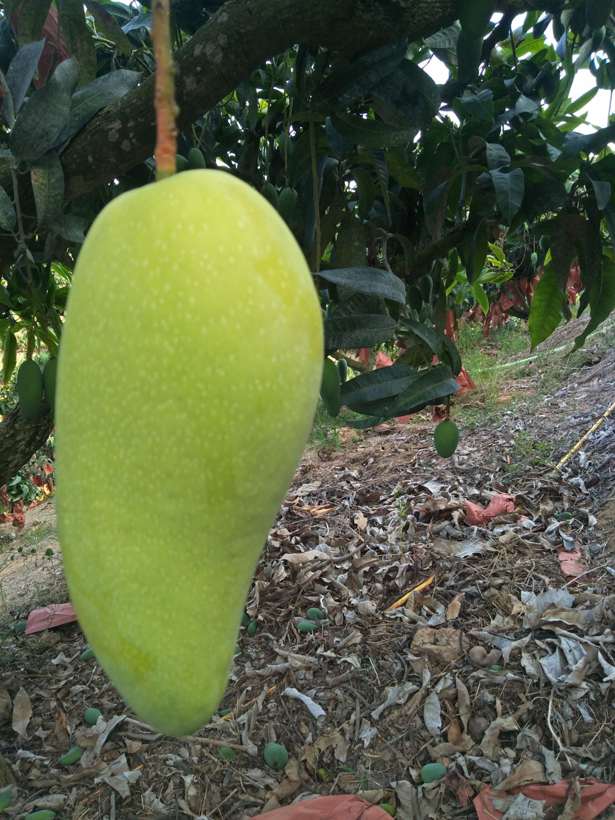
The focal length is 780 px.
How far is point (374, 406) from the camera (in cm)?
129.4
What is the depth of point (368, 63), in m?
1.13
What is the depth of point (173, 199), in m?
0.60
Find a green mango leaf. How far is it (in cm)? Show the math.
Position in the image: (45, 113)
Endpoints: (19, 158), (75, 60)
Size in pixels = √((75 - 19)² + (158 - 60)²) = 113 px
Actual size ≈ 15.5 cm
Distance from the camera = focal length · actual size / size in pixels = 780 · 15.5 / 113 = 107.0 cm
